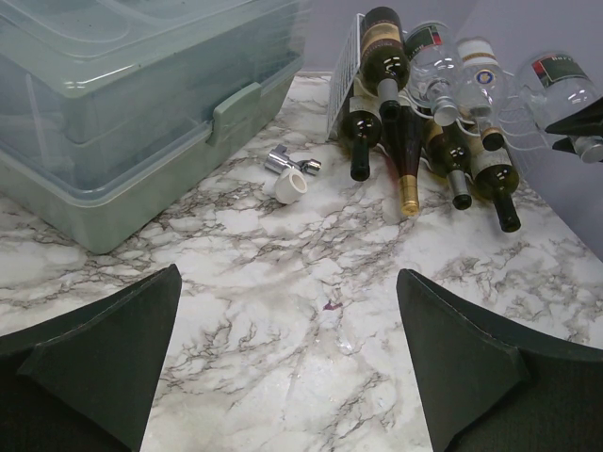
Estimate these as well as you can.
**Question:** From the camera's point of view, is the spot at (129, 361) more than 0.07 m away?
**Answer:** Yep.

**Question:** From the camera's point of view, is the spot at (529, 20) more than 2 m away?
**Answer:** Nope.

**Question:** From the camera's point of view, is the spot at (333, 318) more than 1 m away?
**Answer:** Nope.

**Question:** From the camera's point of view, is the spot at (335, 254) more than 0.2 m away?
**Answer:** Yep.

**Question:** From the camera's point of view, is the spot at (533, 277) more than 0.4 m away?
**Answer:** Yep.

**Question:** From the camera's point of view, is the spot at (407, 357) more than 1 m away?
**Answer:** Nope.

